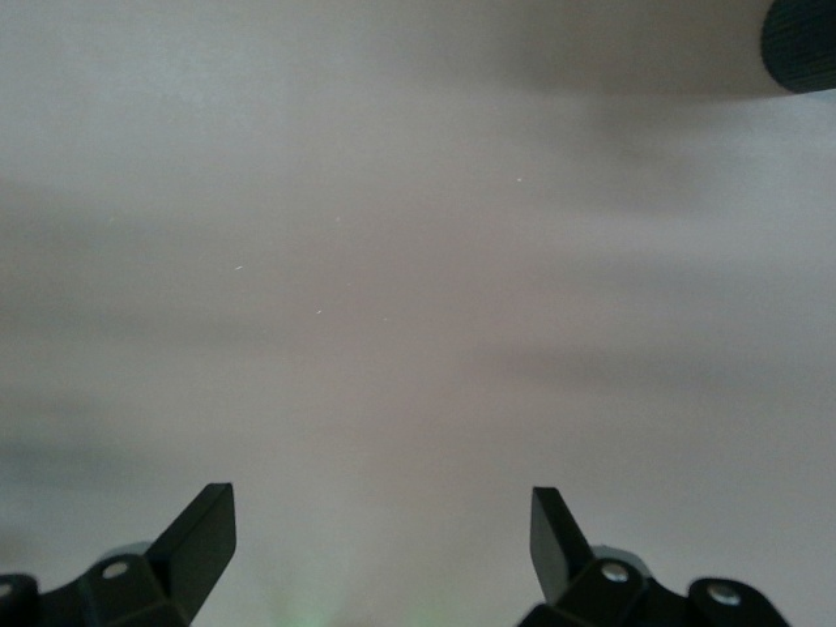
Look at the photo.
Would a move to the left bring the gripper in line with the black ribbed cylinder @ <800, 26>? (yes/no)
No.
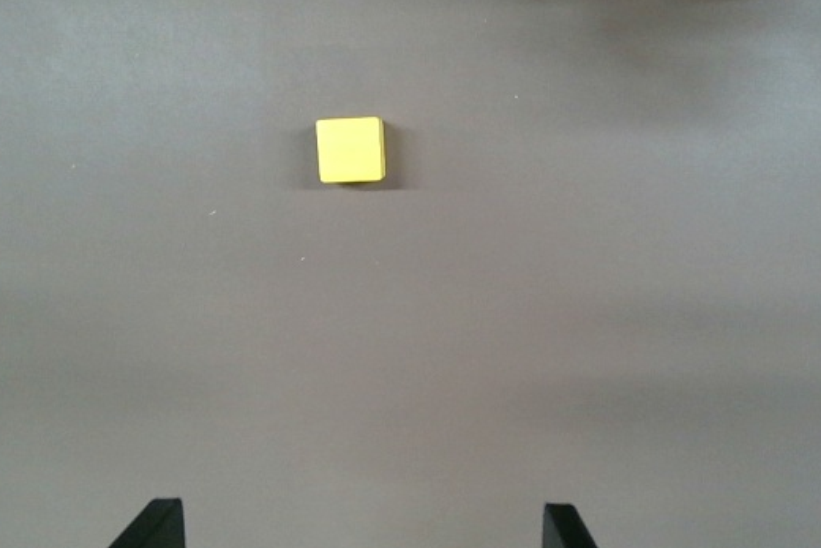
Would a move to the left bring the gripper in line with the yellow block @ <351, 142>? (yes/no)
Yes.
